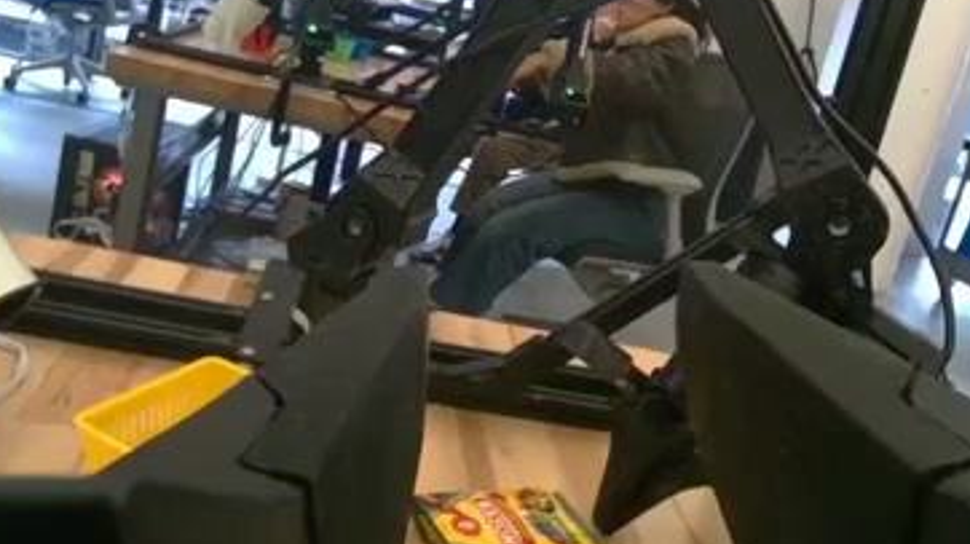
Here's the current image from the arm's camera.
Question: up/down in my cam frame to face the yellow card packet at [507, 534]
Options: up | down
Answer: down

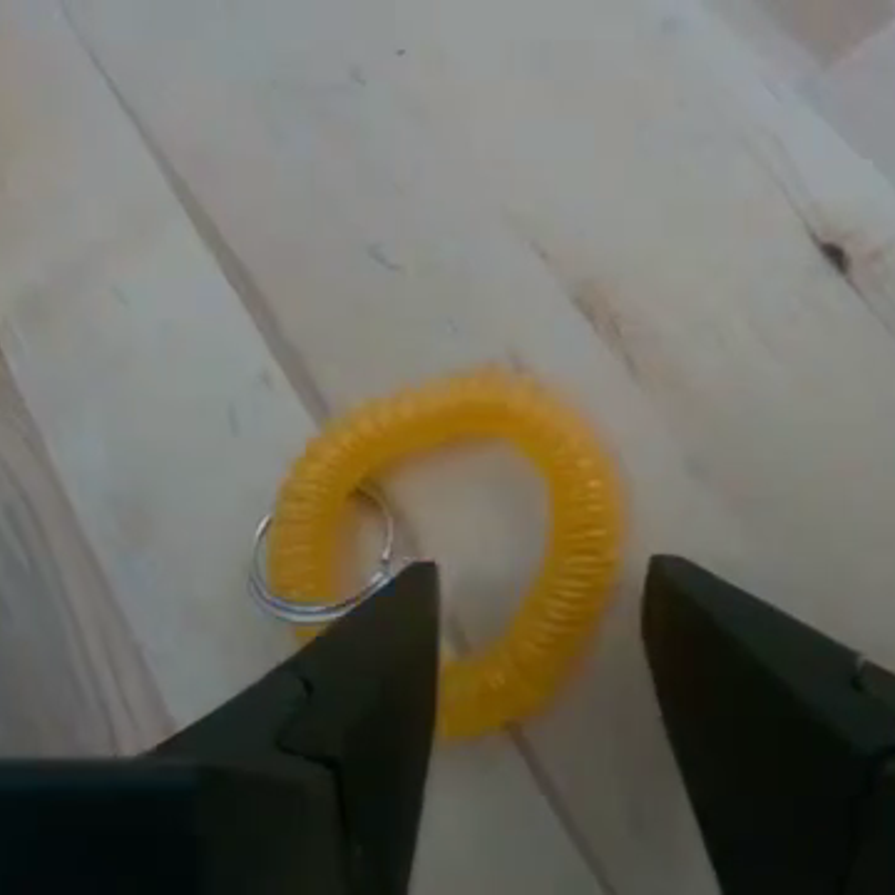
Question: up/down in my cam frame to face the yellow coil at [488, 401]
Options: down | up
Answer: up

